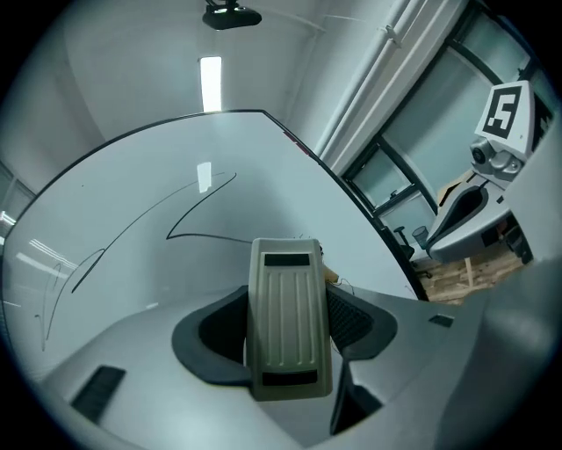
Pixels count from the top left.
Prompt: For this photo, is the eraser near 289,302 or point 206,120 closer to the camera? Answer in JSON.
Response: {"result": "eraser near 289,302"}

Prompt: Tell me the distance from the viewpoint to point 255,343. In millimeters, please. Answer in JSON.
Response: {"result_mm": 62}

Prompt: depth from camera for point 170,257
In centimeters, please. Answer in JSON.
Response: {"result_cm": 13.6}

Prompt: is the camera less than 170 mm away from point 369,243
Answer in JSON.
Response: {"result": false}

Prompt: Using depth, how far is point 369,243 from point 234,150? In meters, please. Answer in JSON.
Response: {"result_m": 0.349}

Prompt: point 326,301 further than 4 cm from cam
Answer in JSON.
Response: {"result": true}

